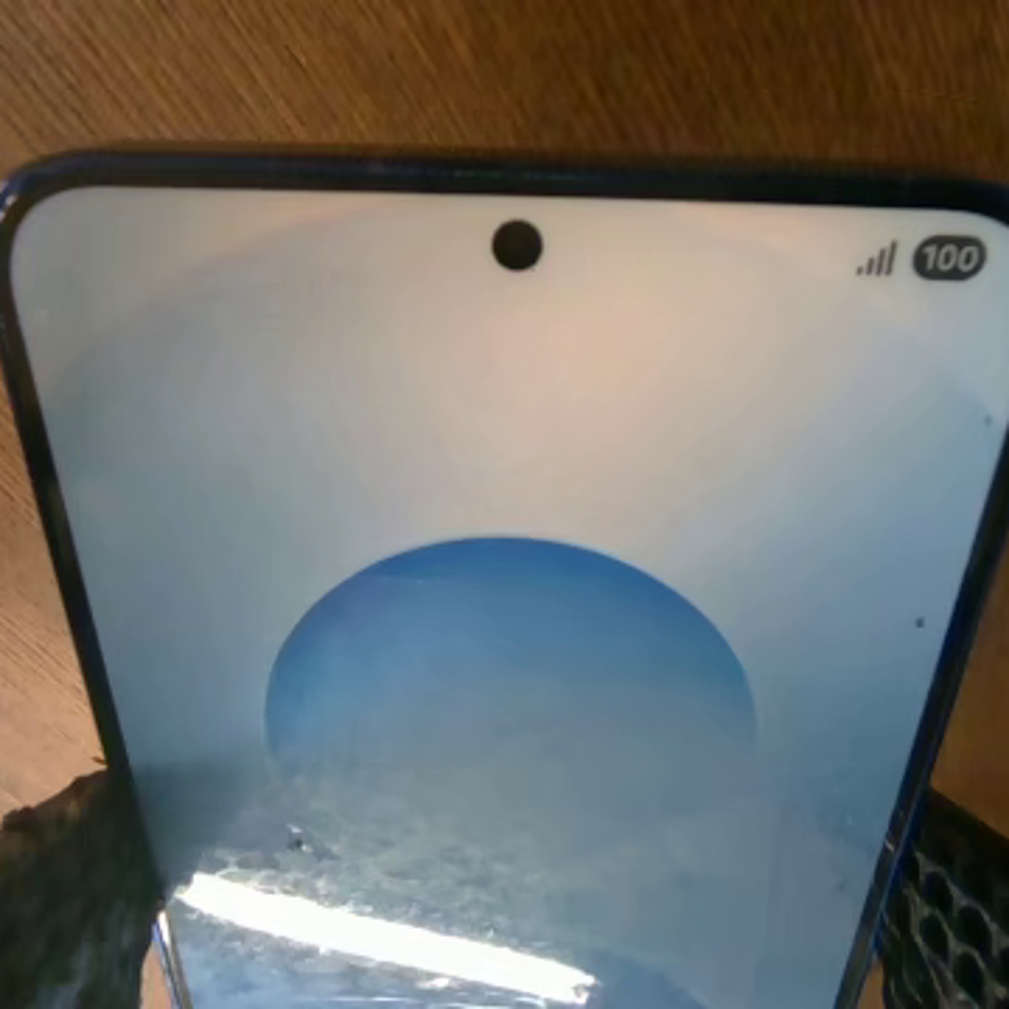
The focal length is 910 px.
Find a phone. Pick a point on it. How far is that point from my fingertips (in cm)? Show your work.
Where the fingertips would meet: pixel (522, 828), depth: about 9.5 cm
Phone: pixel (525, 447), depth: about 6.6 cm
Forward = object depth - fingertip depth = 6.6 - 9.5 = -2.9 cm
Right of the fingertips: about 0.0 cm
Down from the fingertips: about -3.8 cm
Total distance = sqrt(forward^2 + right^2 + down^2) = sqrt((-2.9)^2 + 0.0^2 + (-3.8)^2) = 4.8 cm
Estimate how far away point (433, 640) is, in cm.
7.4
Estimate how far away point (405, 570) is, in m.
0.071
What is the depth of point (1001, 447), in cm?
6.4
